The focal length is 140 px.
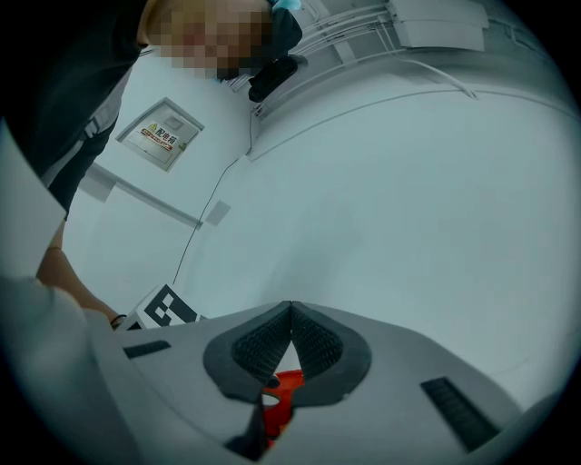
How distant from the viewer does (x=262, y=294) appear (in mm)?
479

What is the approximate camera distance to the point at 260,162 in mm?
964

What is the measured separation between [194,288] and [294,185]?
0.937 metres

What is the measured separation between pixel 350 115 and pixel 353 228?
2.262 feet

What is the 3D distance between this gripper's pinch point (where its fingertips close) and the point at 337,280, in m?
0.298

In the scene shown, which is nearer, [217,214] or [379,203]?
[379,203]

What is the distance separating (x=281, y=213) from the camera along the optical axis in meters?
0.594

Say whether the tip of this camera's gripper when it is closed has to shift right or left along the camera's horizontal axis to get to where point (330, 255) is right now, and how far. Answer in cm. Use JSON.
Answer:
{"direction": "right", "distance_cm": 12.2}

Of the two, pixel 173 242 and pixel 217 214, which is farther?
pixel 217 214

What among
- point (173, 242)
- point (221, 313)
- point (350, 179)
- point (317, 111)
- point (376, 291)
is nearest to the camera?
point (376, 291)

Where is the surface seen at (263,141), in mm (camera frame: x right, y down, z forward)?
(-270, -856, 1132)

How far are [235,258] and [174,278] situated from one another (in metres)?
0.512

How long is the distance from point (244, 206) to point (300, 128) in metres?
0.673

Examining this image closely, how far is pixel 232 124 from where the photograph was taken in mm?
1102

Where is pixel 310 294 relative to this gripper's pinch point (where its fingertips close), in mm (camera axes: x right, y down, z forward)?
(61, 131, 278)

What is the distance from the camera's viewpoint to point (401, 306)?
24.6 cm

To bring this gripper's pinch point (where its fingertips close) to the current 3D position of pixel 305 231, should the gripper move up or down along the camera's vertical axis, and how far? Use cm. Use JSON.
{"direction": "up", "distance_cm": 5.8}

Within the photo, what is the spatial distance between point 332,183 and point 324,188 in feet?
0.117

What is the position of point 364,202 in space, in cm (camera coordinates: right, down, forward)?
(22.6, -9.3, 39.7)

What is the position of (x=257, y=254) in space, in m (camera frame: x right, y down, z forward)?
(-0.153, 0.096, 0.579)

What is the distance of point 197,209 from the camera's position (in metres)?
0.846

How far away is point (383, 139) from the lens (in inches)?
16.98

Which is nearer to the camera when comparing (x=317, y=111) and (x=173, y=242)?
(x=173, y=242)

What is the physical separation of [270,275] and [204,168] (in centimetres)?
97.5

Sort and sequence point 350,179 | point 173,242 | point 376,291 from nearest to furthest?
point 376,291 < point 350,179 < point 173,242

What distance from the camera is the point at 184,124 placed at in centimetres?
76.8

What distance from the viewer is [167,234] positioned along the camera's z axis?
2.329 ft
